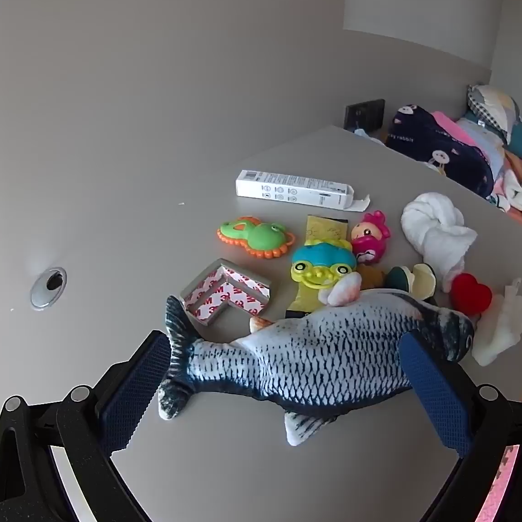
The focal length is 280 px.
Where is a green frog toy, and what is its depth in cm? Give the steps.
Position in the image: (258, 237)
Edge pixels: (250, 255), (260, 220)
Apparent size = √((260 − 250)² + (255 − 220)²) = 36 px
True size ≈ 3.7 cm
Distance from the camera = focal length × true size ÷ apparent size = 280 × 3.7 ÷ 36 = 28.8 cm
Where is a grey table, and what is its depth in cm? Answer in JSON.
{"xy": [104, 229], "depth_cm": 31.5}
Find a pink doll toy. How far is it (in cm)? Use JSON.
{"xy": [370, 238], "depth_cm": 26.0}
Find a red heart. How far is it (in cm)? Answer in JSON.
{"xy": [471, 294], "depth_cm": 23.7}
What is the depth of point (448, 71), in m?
0.85
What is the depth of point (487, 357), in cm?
19.6
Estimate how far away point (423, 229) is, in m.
0.28
